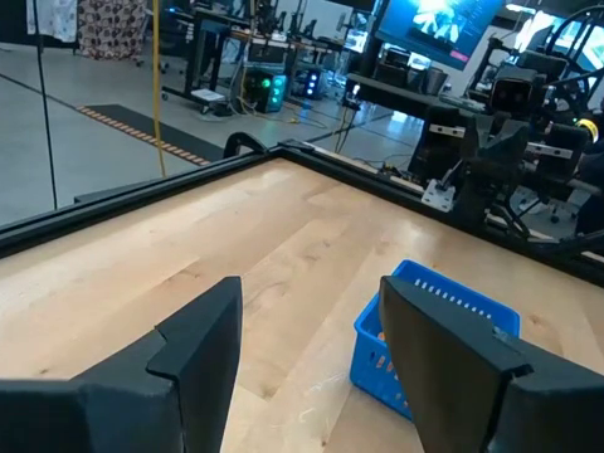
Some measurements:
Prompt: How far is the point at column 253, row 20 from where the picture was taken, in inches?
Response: about 171 in

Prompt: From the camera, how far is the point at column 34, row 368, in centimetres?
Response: about 25 cm

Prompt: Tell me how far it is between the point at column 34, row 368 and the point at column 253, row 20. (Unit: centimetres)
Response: about 472 cm

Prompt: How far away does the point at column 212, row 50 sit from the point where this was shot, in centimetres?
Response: about 455 cm

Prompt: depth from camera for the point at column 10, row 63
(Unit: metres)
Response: about 3.98 m

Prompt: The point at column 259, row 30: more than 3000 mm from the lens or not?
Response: yep

